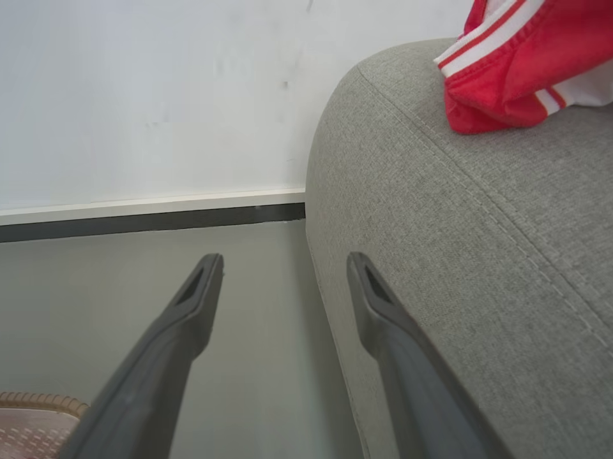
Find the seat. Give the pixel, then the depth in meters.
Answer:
[525,254], 0.121 meters

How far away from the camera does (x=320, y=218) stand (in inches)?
12.61

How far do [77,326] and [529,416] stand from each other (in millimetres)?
537

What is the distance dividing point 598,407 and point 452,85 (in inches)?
5.83

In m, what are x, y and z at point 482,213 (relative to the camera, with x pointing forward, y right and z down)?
(0.142, 0.078, -0.007)

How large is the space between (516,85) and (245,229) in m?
0.512

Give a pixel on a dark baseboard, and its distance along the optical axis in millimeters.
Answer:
(78, 223), 538 millimeters

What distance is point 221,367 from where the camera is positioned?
1.310ft

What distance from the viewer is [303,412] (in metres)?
0.363

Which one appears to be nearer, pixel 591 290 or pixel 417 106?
pixel 591 290

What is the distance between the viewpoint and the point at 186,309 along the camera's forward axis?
8.2 centimetres

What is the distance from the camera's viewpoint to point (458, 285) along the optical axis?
0.452 feet

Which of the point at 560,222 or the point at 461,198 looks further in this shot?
the point at 461,198

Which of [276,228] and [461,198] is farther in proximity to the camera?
[276,228]

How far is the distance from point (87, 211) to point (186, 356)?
0.567 meters

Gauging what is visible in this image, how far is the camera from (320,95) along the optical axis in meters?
0.484

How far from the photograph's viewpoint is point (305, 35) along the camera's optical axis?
43.2 centimetres

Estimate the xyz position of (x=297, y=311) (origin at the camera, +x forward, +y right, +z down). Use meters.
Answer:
(0.472, -0.014, 0.127)

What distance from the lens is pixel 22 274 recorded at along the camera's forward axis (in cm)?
49.6
